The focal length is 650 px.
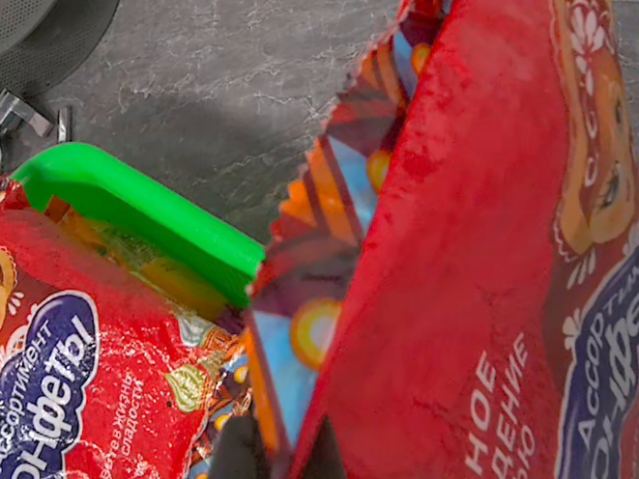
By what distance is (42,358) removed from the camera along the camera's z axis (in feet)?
1.138

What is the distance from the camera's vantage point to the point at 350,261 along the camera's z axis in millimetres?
86

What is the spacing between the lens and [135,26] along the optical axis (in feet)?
1.913

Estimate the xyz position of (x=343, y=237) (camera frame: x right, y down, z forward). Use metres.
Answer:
(0.003, -0.001, 0.087)

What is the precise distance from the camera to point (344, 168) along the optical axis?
9.0cm

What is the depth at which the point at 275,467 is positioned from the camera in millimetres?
81

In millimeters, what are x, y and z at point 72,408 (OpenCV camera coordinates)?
(-125, 75, 339)

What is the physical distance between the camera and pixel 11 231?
39.1 cm

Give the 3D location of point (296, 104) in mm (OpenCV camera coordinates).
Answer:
(-19, -99, 491)

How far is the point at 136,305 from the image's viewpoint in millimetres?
338

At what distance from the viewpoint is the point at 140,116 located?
54.8 cm

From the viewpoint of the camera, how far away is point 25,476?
0.344 meters
